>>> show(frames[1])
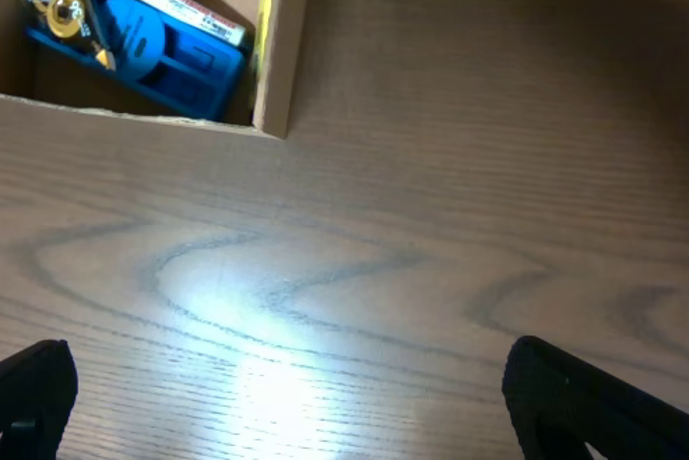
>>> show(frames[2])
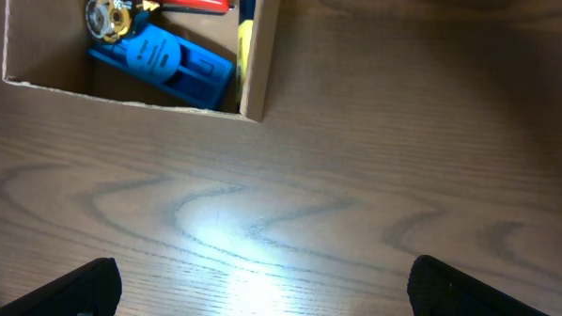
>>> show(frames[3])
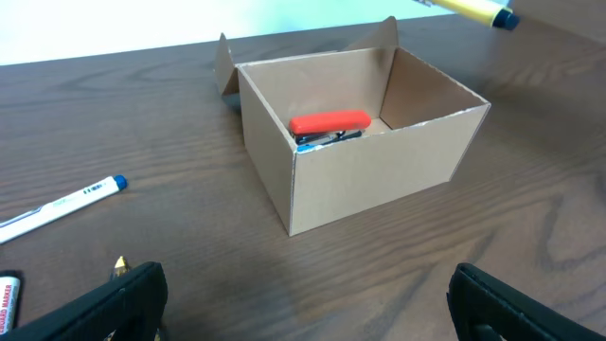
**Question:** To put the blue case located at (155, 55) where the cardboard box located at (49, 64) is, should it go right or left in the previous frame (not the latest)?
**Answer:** Left.

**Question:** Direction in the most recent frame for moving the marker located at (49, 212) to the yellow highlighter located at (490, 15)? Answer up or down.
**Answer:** Up.

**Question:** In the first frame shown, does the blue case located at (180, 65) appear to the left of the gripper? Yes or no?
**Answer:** Yes.

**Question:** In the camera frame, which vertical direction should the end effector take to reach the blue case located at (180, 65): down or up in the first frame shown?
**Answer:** Up.

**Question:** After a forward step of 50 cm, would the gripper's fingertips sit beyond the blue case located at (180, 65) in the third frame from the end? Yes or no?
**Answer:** Yes.

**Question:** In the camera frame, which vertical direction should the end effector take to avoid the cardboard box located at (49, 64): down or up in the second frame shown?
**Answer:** Down.

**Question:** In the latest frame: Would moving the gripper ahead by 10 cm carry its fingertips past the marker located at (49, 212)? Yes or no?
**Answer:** No.

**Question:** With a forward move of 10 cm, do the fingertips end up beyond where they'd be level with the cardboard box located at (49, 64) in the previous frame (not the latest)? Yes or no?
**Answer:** No.

